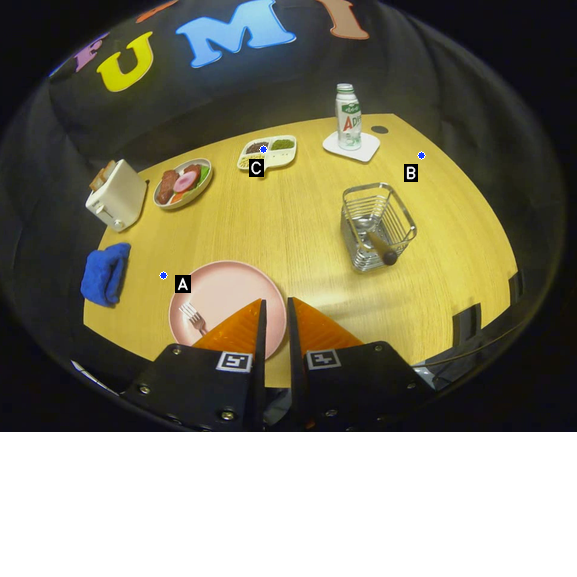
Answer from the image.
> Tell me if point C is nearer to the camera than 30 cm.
No
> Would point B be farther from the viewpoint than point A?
Yes
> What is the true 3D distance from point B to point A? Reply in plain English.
Just about 69.9 cm.
